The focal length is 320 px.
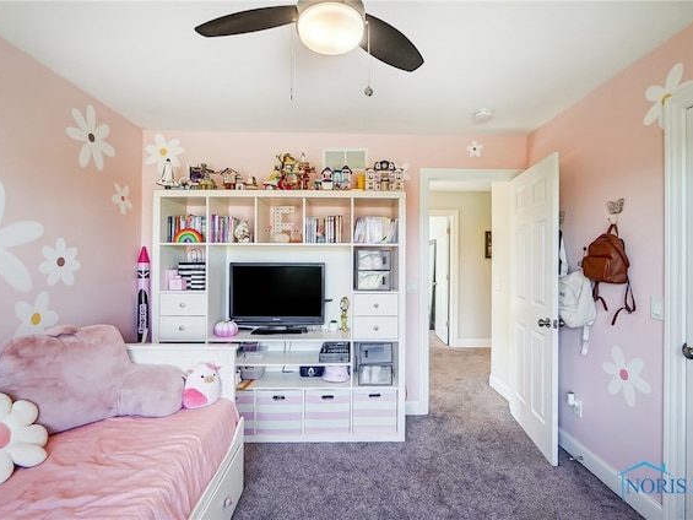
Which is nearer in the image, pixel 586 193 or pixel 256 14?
pixel 256 14

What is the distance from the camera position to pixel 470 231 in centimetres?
484

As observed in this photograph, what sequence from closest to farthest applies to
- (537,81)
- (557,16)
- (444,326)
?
(557,16)
(537,81)
(444,326)

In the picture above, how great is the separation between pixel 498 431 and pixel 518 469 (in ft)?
1.53

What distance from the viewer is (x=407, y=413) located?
2.76 meters

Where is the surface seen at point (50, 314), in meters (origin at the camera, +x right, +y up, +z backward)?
(-1.69, -0.31, -1.91)

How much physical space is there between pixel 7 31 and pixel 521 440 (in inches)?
153

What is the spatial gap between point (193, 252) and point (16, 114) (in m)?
1.21

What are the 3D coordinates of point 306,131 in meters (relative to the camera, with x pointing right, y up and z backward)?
(-0.34, 1.08, -2.72)

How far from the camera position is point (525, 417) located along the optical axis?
95.4 inches

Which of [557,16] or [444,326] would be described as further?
[444,326]

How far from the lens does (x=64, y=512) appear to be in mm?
1048

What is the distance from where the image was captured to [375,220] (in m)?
2.44

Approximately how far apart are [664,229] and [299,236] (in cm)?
225

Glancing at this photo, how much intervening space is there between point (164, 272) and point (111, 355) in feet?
2.94

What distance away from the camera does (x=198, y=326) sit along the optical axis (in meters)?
2.43

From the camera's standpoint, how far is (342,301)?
2.69m

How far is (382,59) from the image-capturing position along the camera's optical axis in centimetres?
126

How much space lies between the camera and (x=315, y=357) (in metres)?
2.59

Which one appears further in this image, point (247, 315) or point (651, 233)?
point (247, 315)

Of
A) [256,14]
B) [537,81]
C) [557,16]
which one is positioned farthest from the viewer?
[537,81]

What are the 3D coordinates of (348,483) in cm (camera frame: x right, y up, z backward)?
(2, -135, -194)

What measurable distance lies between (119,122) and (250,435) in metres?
2.53
